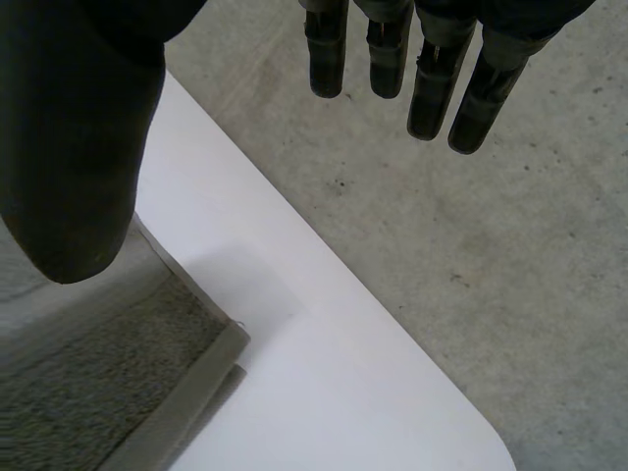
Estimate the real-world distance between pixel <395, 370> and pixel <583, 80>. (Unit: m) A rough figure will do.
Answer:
0.39
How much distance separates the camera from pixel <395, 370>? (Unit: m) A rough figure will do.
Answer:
0.44
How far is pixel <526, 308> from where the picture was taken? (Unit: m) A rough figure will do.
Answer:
0.51
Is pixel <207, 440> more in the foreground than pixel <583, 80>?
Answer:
yes
